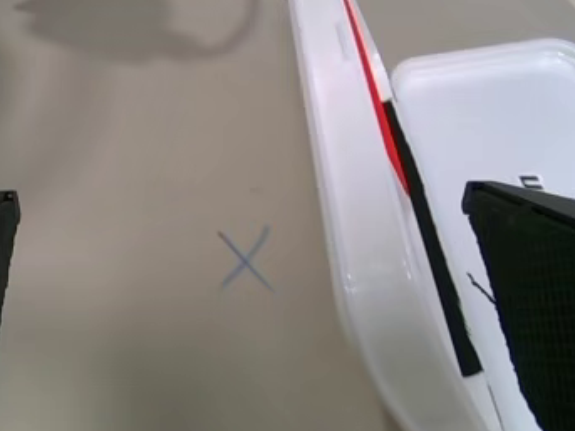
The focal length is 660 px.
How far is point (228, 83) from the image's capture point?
28.9cm

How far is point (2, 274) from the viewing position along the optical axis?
9.0cm

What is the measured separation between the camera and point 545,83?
0.338 metres

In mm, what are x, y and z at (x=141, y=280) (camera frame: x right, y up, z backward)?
(-47, -21, -213)

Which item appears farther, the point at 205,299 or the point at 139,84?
the point at 139,84

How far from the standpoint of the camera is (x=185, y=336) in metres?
0.201

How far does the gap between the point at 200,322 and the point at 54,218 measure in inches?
2.54

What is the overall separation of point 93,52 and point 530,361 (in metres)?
0.244

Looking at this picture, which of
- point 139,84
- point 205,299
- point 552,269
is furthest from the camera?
point 139,84

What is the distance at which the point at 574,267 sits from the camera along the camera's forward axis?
8.1cm

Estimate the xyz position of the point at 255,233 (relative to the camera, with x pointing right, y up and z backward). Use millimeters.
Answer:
(-12, -6, -235)

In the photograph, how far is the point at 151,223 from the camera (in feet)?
0.752

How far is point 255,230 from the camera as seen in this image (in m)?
0.236

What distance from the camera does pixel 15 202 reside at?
0.094 m

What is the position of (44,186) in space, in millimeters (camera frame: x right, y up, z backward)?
(-88, 10, -230)

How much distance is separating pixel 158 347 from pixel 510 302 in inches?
4.91

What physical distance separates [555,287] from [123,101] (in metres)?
0.217

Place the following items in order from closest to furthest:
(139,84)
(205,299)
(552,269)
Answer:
(552,269)
(205,299)
(139,84)

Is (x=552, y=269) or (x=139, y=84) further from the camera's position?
(x=139, y=84)

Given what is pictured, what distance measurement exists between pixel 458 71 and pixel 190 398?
0.698 ft

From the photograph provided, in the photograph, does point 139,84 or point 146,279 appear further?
point 139,84

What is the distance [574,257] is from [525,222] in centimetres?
1.1

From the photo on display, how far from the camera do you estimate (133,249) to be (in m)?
0.220
